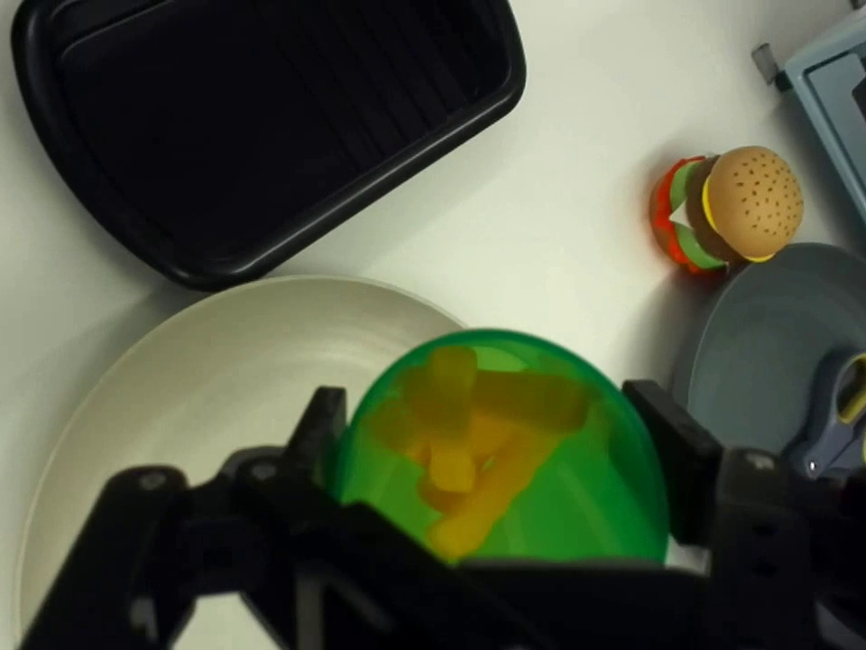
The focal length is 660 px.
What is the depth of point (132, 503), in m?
0.106
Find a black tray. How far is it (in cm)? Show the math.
Position in the image: (236, 116)
Endpoints: (43, 144), (458, 144)
Size in pixels = 458 − 43 = 415 px
True size ≈ 18.9 cm
Depth = focal length × true size ÷ size in pixels = 660 × 18.9 ÷ 415 = 30.1 cm
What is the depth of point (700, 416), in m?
0.402
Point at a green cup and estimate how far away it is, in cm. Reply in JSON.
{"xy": [589, 508], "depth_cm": 13.6}
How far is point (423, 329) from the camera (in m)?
0.316
